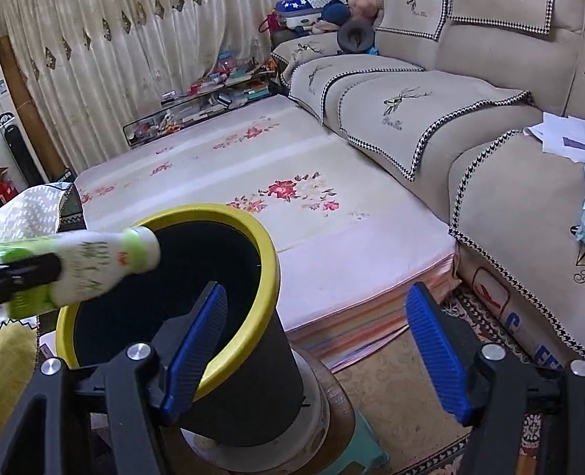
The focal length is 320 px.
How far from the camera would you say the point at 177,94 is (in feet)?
7.808

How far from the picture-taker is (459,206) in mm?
689

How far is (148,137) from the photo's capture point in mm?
2249

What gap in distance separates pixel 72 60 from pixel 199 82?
1175 mm

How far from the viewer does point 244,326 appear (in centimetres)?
20.8

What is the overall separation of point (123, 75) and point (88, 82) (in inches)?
12.53

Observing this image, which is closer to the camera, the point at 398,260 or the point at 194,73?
the point at 398,260

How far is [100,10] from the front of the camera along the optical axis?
1768mm

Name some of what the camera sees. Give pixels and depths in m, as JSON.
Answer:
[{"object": "beige sofa", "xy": [503, 115], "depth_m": 0.735}, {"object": "floral mat", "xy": [267, 189], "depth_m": 1.247}, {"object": "green stool", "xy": [319, 457], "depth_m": 0.393}]

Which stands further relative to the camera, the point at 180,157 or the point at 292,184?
the point at 180,157

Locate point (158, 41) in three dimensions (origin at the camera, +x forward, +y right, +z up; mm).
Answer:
(2142, -1143, 1578)

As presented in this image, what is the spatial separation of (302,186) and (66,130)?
7.744 ft

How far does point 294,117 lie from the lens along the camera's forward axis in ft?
5.897

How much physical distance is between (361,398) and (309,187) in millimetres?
758

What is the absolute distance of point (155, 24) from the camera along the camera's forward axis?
2.034 meters

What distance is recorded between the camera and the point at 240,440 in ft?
1.062

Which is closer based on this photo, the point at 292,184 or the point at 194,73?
the point at 292,184

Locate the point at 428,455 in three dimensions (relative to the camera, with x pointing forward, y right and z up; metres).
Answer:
(0.582, 0.302, -0.524)
